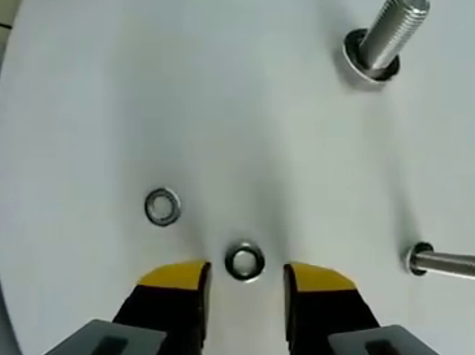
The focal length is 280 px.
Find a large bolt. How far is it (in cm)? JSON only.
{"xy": [420, 262], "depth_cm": 10.7}
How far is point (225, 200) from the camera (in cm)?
13.2
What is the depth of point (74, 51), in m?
0.16
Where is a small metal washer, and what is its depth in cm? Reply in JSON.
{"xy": [163, 198], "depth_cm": 13.3}
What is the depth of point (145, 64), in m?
0.15
